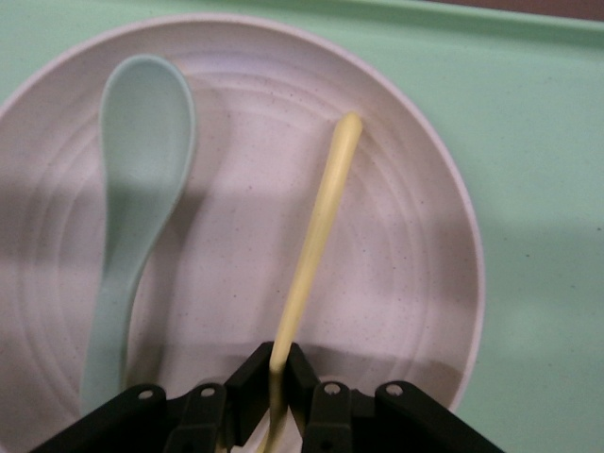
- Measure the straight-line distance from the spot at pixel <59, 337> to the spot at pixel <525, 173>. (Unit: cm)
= 20.7
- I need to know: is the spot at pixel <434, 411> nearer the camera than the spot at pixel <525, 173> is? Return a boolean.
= True
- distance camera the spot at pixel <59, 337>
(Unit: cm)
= 15.2
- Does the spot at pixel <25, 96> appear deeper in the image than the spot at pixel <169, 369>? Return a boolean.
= False
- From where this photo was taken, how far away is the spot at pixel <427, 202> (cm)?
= 15.0
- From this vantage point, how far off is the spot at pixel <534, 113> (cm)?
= 15.0
